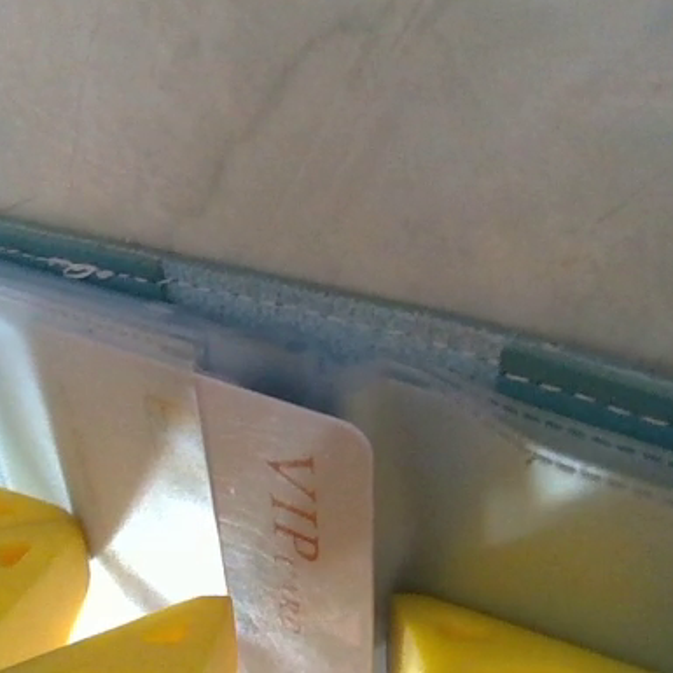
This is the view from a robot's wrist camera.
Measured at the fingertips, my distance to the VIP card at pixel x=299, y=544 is 1.5 cm.
